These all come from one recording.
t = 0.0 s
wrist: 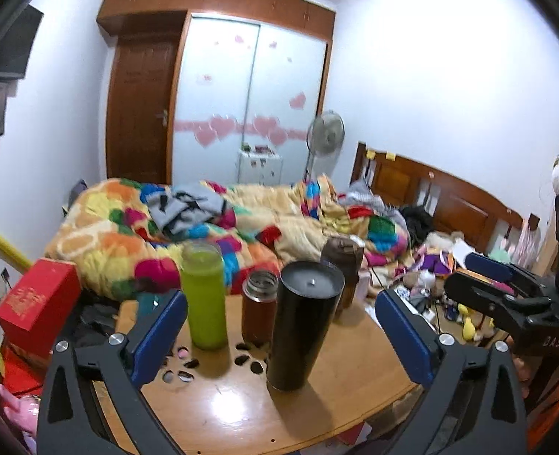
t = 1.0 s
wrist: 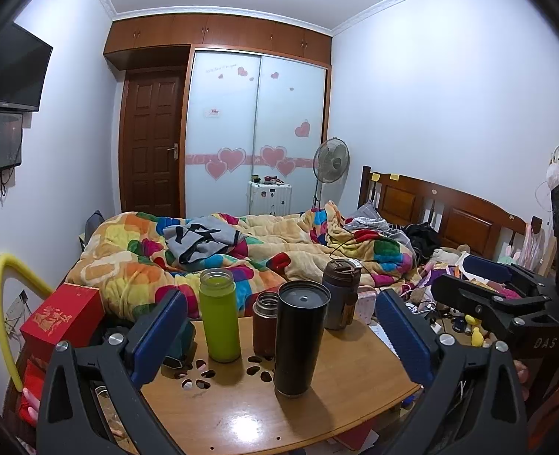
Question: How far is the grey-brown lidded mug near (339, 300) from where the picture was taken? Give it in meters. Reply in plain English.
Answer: Depth: 0.450 m.

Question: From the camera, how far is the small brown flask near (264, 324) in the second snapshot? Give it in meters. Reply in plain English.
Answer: About 0.367 m from the camera.

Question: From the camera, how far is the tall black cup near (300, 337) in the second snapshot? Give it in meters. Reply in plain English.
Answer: Around 0.251 m.

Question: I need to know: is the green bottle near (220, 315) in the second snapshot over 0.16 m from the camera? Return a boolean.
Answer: true

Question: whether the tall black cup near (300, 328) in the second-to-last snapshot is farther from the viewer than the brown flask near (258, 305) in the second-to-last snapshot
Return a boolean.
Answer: false

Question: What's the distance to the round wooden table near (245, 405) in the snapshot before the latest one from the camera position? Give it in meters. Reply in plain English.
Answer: About 0.245 m from the camera.

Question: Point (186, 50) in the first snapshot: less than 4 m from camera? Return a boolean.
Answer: true

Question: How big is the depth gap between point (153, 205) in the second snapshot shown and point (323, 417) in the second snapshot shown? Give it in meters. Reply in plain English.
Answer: Close to 2.309 m.

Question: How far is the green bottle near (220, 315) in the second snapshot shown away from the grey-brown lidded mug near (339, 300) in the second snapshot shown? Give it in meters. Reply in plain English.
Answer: 0.249 m or so.

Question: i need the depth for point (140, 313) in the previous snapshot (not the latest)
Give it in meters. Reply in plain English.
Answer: It's roughly 0.295 m from the lens.

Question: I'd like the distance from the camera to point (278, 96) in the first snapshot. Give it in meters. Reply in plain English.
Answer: Looks like 2.058 m.

